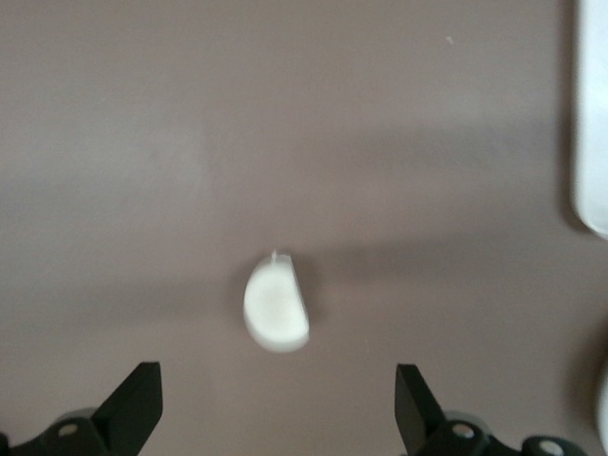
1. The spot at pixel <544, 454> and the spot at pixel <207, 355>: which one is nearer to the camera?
The spot at pixel <544, 454> is the nearer one.
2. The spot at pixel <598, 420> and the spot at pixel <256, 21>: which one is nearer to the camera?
The spot at pixel <256, 21> is the nearer one.
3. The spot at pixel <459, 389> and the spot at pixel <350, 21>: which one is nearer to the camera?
The spot at pixel <350, 21> is the nearer one.
